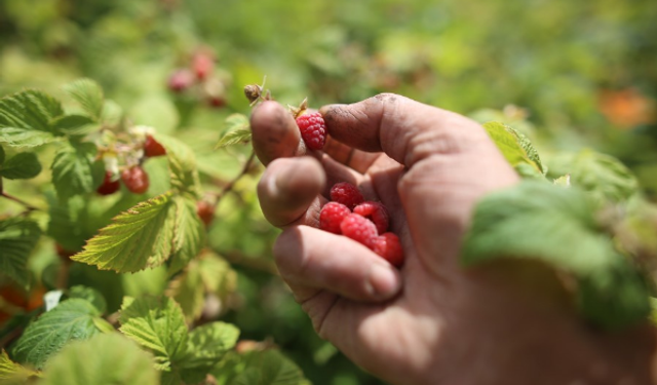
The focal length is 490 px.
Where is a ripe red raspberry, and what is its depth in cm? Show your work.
Location: (312, 129)
Endpoints: (307, 114), (319, 149)
Size in pixels = √((319 - 307)² + (149 - 114)²) = 37 px
True size ≈ 1.8 cm
Depth = focal length × true size / size in pixels = 490 × 1.8 / 37 = 23.8 cm
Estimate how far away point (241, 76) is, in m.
0.41
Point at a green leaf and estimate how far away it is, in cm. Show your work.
Location: (557, 246)
Endpoints: (484, 199), (648, 304)
Size in pixels = √((648 - 484)² + (304 - 199)²) = 195 px
True size ≈ 6.6 cm
Depth = focal length × true size / size in pixels = 490 × 6.6 / 195 = 16.6 cm
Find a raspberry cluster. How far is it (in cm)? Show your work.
Location: (360, 222)
Endpoints: (331, 196), (402, 257)
Size in pixels = √((402 - 331)² + (257 - 196)²) = 94 px
True size ≈ 4.4 cm
Depth = focal length × true size / size in pixels = 490 × 4.4 / 94 = 22.9 cm
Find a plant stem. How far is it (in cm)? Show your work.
Location: (235, 179)
Endpoints: (215, 205), (255, 152)
Size in pixels = √((255 - 215)² + (205 - 152)²) = 66 px
True size ≈ 3.9 cm
Depth = focal length × true size / size in pixels = 490 × 3.9 / 66 = 29.0 cm
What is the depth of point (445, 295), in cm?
20.2
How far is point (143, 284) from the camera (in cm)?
30.0
